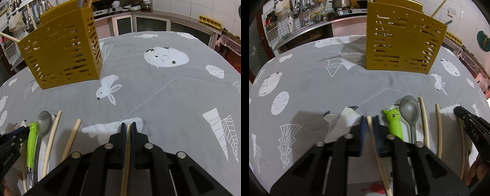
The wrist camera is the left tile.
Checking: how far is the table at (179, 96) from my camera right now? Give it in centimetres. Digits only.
14.2
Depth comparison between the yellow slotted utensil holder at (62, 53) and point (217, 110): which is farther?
yellow slotted utensil holder at (62, 53)
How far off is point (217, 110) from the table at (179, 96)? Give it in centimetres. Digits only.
7.0
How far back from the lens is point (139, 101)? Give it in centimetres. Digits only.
14.6
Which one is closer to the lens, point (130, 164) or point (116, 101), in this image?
point (130, 164)
